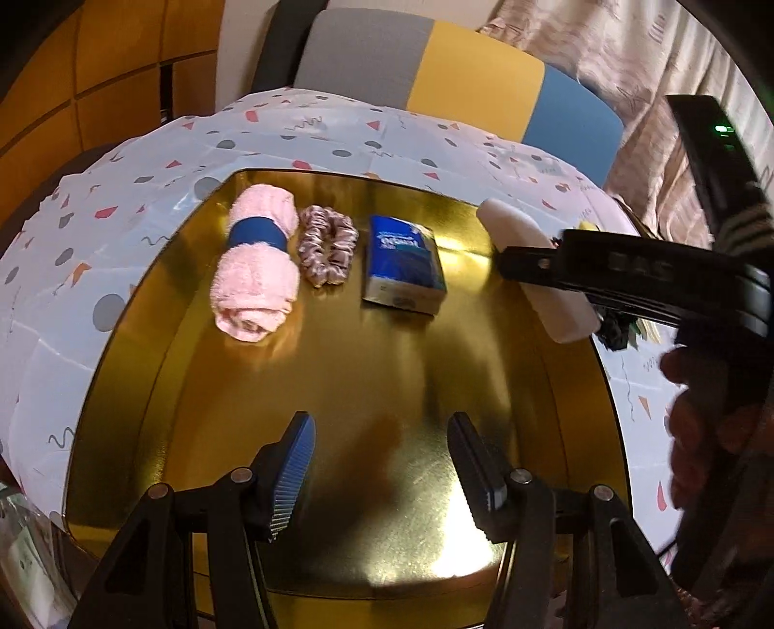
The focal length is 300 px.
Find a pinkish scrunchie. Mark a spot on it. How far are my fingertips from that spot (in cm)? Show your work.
Where the fingertips would meet: pixel (379, 414), depth ≈ 13.1 cm
Pinkish scrunchie: pixel (329, 236), depth ≈ 20.9 cm
Forward = object depth − fingertip depth = 20.9 − 13.1 = 7.8 cm
Right of the fingertips ≈ -3.8 cm
Down from the fingertips ≈ -10.9 cm
Straight-line distance = √(forward² + right² + down²) = √(7.8² + (-3.8)² + (-10.9)²) = 13.9 cm
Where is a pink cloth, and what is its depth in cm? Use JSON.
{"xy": [254, 289], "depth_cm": 14.7}
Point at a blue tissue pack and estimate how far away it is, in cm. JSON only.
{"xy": [404, 274], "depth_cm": 18.3}
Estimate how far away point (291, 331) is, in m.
0.178
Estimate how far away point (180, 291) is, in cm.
15.9
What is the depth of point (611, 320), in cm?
26.6
